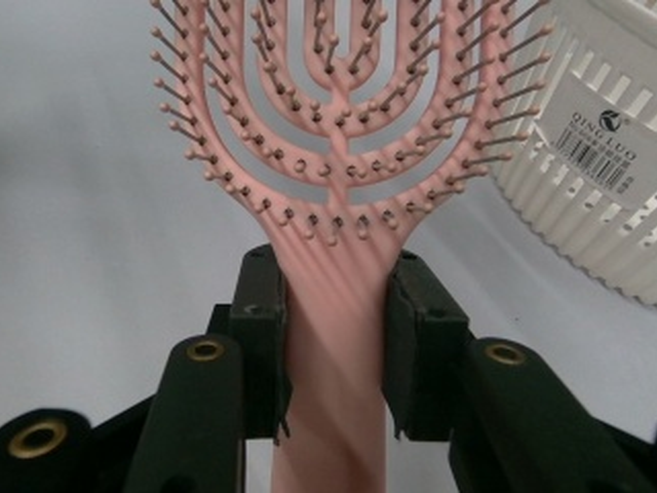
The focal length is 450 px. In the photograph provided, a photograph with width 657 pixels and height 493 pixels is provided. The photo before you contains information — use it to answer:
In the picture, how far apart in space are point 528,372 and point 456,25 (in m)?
0.054

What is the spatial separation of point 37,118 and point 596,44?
273mm

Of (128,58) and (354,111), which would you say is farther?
(128,58)

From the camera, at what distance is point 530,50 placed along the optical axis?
0.190m

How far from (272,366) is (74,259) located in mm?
163

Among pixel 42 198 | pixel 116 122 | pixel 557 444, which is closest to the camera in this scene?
pixel 557 444

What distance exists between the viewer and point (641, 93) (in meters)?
0.152

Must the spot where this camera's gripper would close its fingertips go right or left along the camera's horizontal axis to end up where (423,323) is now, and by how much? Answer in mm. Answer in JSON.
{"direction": "right", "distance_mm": 17}

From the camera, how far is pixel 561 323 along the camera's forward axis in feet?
0.640

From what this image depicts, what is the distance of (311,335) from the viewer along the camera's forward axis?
3.09 inches

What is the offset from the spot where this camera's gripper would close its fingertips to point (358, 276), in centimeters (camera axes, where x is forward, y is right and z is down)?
(-3.7, 0.7, -0.1)

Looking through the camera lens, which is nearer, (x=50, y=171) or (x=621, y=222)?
(x=621, y=222)

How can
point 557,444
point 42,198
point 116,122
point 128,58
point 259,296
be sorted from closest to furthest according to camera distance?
point 557,444 → point 259,296 → point 42,198 → point 116,122 → point 128,58

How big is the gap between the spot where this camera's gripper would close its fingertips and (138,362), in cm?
10.0

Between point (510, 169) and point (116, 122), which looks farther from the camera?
point (116, 122)

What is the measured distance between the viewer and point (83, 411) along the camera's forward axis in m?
0.157

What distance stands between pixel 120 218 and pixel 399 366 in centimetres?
17.5

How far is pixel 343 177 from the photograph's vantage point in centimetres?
7.2

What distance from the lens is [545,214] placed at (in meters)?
0.207

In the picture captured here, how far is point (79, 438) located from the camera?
5.4 cm

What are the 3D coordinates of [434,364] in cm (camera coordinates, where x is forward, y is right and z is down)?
(7.4, 1.7, 1.9)

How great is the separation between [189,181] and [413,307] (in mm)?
177

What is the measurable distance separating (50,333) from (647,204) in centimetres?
23.1

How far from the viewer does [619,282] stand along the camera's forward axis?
199 millimetres

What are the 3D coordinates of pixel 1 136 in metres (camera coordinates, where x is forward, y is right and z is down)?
(0.233, -0.184, -0.062)

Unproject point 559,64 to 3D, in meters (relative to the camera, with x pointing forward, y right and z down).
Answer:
(0.176, 0.086, -0.068)

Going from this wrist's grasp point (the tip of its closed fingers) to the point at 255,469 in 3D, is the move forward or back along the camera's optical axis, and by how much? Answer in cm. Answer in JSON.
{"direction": "forward", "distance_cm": 3.5}
